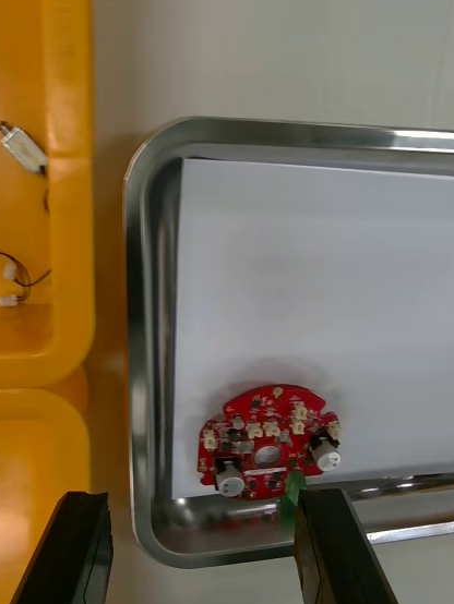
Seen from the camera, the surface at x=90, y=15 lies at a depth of 15.1 centimetres.
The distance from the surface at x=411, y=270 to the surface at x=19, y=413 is 23.8 centimetres.
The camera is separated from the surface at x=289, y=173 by 24.5 centimetres.
